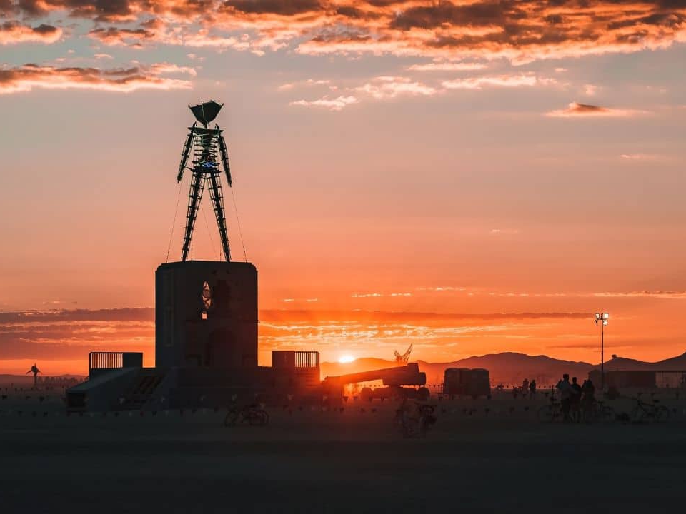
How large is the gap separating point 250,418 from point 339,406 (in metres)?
28.1

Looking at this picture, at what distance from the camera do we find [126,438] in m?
39.8

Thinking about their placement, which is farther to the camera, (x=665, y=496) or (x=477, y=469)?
(x=477, y=469)

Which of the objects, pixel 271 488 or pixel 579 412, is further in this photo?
pixel 579 412

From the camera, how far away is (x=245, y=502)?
20246 millimetres

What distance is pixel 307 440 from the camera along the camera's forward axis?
38234 mm

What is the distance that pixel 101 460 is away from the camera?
29.5 m

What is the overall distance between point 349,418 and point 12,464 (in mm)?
29884

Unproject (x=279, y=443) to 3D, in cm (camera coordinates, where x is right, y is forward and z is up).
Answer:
(-188, 3640, -555)

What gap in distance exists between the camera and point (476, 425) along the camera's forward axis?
163ft

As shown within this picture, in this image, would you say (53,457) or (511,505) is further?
(53,457)

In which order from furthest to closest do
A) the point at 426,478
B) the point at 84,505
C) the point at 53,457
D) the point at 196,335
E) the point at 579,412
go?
the point at 196,335, the point at 579,412, the point at 53,457, the point at 426,478, the point at 84,505

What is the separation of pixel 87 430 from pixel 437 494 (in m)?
27.6

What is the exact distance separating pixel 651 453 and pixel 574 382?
17.5 meters

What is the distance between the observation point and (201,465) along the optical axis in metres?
27.9

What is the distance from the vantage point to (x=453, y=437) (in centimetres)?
3992

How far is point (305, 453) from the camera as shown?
3181 cm

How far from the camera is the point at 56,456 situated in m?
30.9

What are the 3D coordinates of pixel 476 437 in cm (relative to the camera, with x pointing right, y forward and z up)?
(428, 3956, -583)

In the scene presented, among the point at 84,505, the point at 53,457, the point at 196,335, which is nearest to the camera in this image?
the point at 84,505

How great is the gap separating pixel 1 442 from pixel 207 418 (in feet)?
68.2

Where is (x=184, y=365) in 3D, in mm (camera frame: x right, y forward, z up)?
(-10170, 78202, -6973)

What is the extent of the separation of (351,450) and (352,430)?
11.4 m
